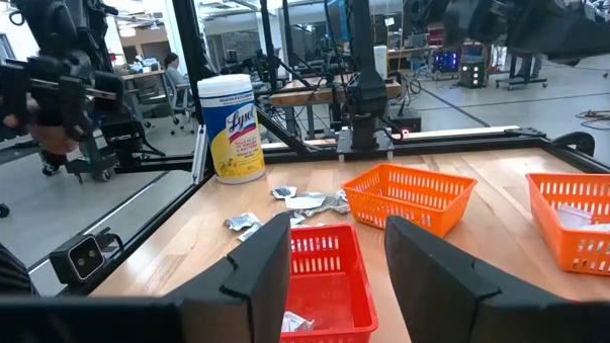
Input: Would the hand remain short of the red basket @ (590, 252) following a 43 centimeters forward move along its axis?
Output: no
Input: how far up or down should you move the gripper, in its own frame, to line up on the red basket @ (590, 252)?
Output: down: 13.4 centimeters
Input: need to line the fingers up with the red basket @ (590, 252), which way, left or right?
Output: right
